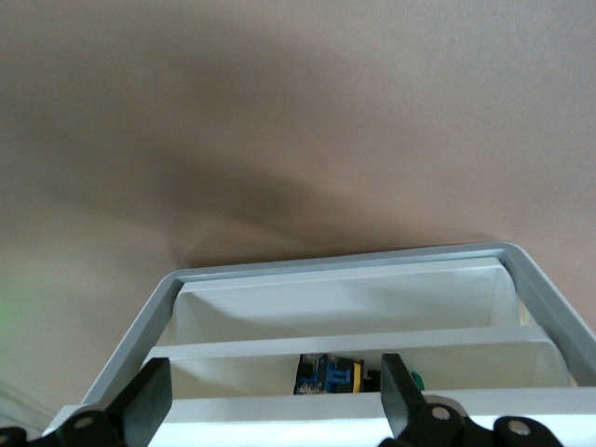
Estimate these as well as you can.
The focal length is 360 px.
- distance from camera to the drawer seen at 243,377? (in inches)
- 9.6 in
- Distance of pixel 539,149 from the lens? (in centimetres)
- 23.4 cm
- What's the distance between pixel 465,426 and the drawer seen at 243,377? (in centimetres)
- 17.2 cm
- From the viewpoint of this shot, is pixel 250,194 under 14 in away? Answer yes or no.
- yes
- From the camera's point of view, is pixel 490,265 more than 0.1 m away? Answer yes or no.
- yes
